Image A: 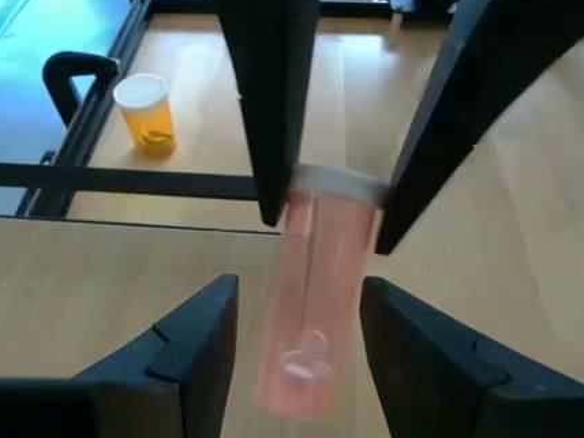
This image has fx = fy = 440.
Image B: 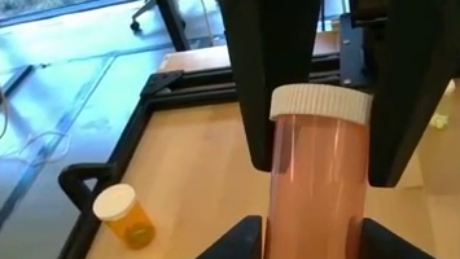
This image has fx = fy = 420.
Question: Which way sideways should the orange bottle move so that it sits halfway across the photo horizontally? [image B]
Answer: right

